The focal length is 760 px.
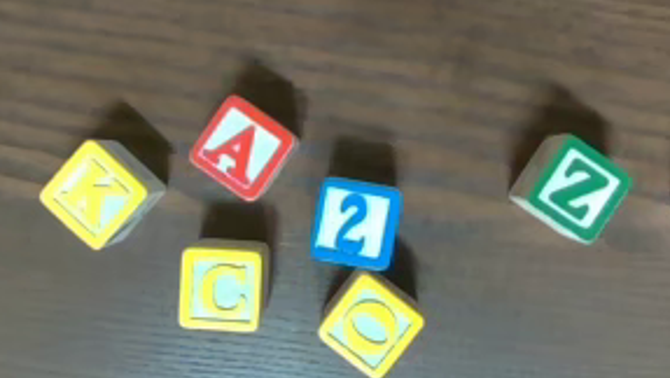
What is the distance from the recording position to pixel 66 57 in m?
0.308

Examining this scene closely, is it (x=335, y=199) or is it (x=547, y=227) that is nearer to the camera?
(x=335, y=199)

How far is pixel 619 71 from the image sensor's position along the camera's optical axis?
30.4cm

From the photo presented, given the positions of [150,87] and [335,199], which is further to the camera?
[150,87]

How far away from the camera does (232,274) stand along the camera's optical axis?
0.279m

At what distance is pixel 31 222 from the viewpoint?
311mm

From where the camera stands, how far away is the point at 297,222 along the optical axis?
0.309 m

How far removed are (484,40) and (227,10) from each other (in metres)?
0.104

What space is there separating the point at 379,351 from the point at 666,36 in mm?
170

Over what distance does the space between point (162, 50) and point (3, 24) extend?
6.6 cm

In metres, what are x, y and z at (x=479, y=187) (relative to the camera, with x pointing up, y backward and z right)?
(0.001, -0.307, 0.058)

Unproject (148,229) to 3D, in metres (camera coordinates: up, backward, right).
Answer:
(-0.017, -0.310, -0.076)

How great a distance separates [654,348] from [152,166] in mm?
217

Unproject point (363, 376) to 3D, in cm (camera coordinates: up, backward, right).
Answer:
(-7.7, -31.1, 1.1)

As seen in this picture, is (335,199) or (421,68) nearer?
(335,199)

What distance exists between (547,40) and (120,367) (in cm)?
21.9

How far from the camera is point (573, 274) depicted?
1.010ft

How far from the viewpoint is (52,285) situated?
312 millimetres

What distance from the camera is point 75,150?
0.309m

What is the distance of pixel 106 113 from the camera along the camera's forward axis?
0.308 m

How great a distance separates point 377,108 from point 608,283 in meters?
0.118
